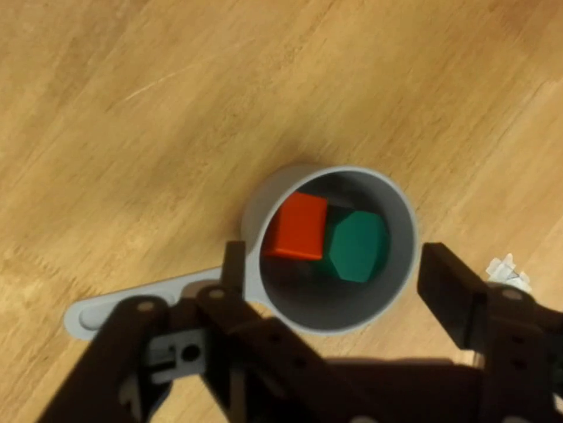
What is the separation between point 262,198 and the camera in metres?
0.22

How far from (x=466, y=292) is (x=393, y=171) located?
15.3 centimetres

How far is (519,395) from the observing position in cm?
7.8

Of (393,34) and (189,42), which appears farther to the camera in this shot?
(393,34)

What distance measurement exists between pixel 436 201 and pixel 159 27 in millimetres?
202

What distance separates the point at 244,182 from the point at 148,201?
0.06 meters

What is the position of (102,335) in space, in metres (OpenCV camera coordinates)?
(-0.042, 0.029, 0.098)

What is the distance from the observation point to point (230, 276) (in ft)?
0.43

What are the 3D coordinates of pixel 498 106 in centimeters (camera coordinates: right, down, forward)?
(14.1, -6.9, 29.2)

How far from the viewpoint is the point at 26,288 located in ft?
0.72

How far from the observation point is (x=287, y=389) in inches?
3.13

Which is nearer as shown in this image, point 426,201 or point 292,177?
point 292,177

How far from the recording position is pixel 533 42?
29.0 centimetres

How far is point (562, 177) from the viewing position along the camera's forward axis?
0.32 meters

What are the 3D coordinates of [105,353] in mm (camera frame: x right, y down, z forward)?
(-39, 31, 92)

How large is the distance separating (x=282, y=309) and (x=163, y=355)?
11.0cm

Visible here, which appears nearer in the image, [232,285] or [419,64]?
[232,285]

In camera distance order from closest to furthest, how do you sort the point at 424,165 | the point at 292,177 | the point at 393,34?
the point at 292,177 < the point at 393,34 < the point at 424,165

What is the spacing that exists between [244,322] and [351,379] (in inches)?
1.11

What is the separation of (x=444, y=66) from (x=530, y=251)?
0.15 m

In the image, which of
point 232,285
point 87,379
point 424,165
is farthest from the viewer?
point 424,165

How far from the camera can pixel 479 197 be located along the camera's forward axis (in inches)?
11.95

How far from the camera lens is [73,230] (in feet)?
0.73
